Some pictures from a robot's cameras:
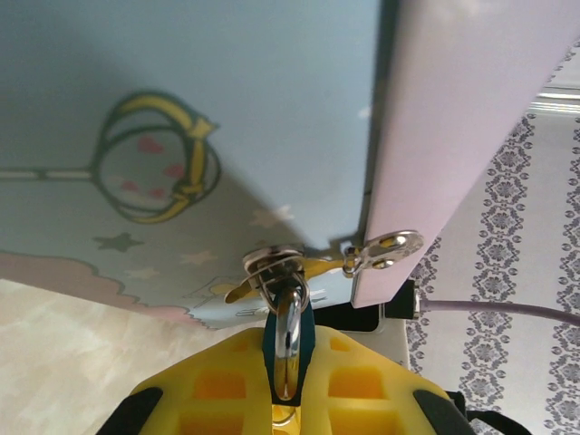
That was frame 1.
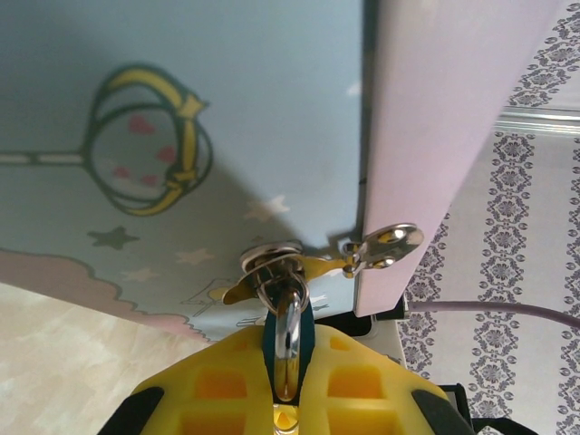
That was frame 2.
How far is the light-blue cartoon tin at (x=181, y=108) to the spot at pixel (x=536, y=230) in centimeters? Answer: 77.1 cm
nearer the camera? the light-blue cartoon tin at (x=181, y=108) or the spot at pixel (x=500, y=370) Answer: The light-blue cartoon tin at (x=181, y=108)
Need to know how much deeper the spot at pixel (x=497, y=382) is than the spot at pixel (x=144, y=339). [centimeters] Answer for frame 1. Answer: 42.3 cm
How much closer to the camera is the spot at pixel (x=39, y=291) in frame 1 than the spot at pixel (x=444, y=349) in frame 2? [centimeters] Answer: 51.7 cm
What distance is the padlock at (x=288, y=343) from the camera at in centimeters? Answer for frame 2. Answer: 6.8 cm
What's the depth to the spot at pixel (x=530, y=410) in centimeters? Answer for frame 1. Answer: 59.7 cm
